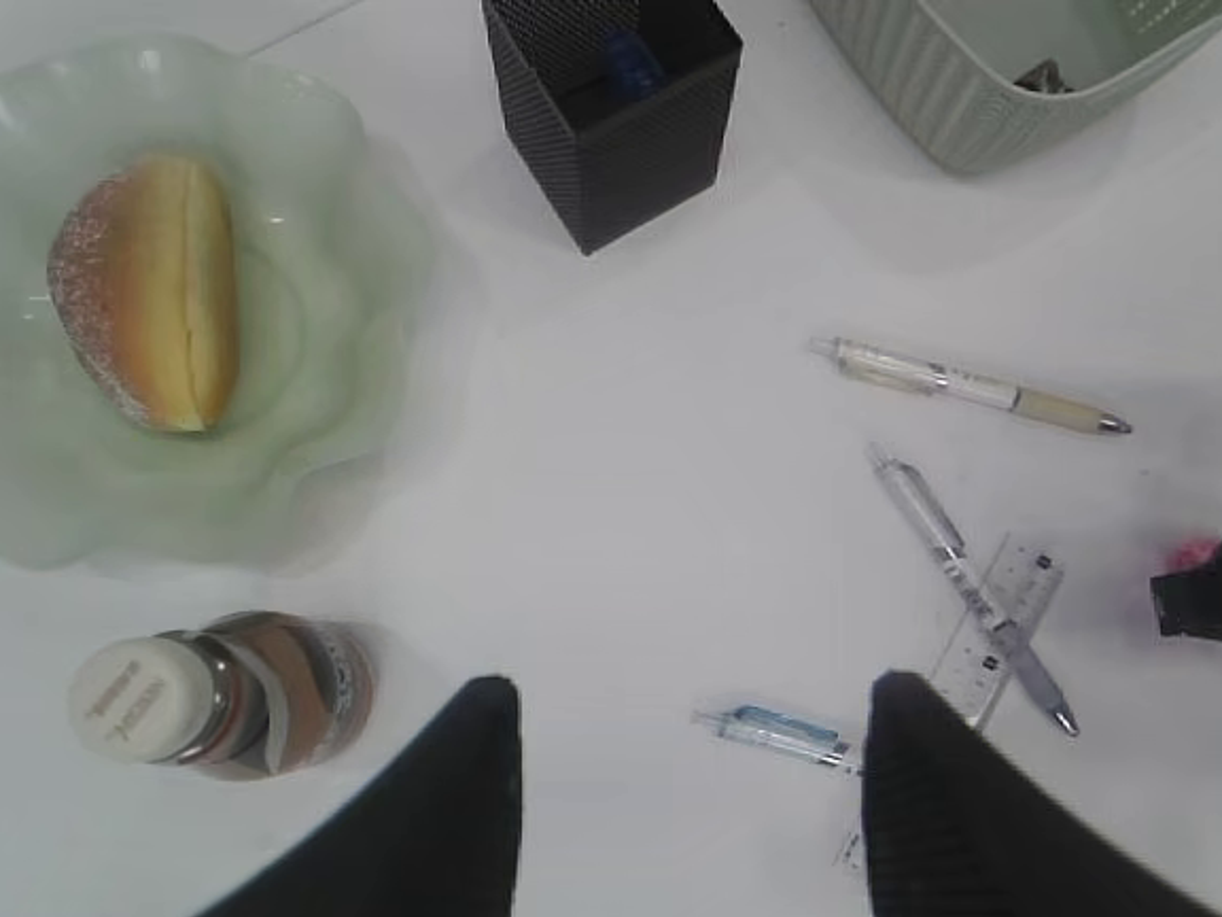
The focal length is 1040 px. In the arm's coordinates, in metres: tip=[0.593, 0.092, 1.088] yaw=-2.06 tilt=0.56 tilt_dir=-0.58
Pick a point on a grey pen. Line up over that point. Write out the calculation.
Grey pen: at (911, 493)
Spot straight below the gripper: (639, 699)
Error right in the picture ≈ 0.116 m
Error up in the picture ≈ 0.088 m
Picture right, in the arm's axes = (cos(yaw), sin(yaw)) = (cos(-2.06), sin(-2.06)) = (-0.470, -0.883)
Picture up, in the arm's axes = (-sin(yaw), cos(yaw)) = (0.883, -0.470)
Move = error right · picture right + error up · picture up = 0.116 · (-0.470, -0.883) + 0.088 · (0.883, -0.470) = (0.023, -0.144) m
Goal = tip + move = (0.593, 0.092) + (0.023, -0.144) = (0.616, -0.052) m
Distance to move = √(0.023² + (-0.144)²) = 0.146 m
Lined up already (within 0.02 m)? 0.146 ≥ 0.02, so no
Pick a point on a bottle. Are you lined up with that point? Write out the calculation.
Bottle: at (255, 695)
Spot straight below the gripper: (639, 699)
Error right in the picture ≈ -0.116 m
Error up in the picture ≈ 0.003 m
Picture right, in the arm's axes = (cos(yaw), sin(yaw)) = (cos(-2.06), sin(-2.06)) = (-0.470, -0.883)
Picture up, in the arm's axes = (-sin(yaw), cos(yaw)) = (0.883, -0.470)
Move = error right · picture right + error up · picture up = -0.116 · (-0.470, -0.883) + 0.003 · (0.883, -0.470) = (0.057, 0.101) m
Goal = tip + move = (0.593, 0.092) + (0.057, 0.101) = (0.650, 0.193) m
Distance to move = √(0.057² + 0.101²) = 0.116 m
Lined up (within 0.02 m)? 0.116 ≥ 0.02, so no
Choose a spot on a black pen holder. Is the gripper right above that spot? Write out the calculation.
Black pen holder: at (614, 158)
Spot straight below the gripper: (639, 699)
Error right in the picture ≈ -0.014 m
Error up in the picture ≈ 0.201 m
Picture right, in the arm's axes = (cos(yaw), sin(yaw)) = (cos(-2.06), sin(-2.06)) = (-0.470, -0.883)
Picture up, in the arm's axes = (-sin(yaw), cos(yaw)) = (0.883, -0.470)
Move = error right · picture right + error up · picture up = -0.014 · (-0.470, -0.883) + 0.201 · (0.883, -0.470) = (0.184, -0.082) m
Goal = tip + move = (0.593, 0.092) + (0.184, -0.082) = (0.777, 0.010) m
Distance to move = √(0.184² + (-0.082)²) = 0.201 m
Lined up (within 0.02 m)? 0.201 ≥ 0.02, so no
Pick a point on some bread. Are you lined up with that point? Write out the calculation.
Bread: at (143, 255)
Spot straight below the gripper: (639, 699)
Error right in the picture ≈ -0.191 m
Error up in the picture ≈ 0.166 m
Picture right, in the arm's axes = (cos(yaw), sin(yaw)) = (cos(-2.06), sin(-2.06)) = (-0.470, -0.883)
Picture up, in the arm's axes = (-sin(yaw), cos(yaw)) = (0.883, -0.470)
Move = error right · picture right + error up · picture up = -0.191 · (-0.470, -0.883) + 0.166 · (0.883, -0.470) = (0.236, 0.091) m
Goal = tip + move = (0.593, 0.092) + (0.236, 0.091) = (0.829, 0.183) m
Distance to move = √(0.236² + 0.091²) = 0.253 m
Lined up (within 0.02 m)? 0.253 ≥ 0.02, so no
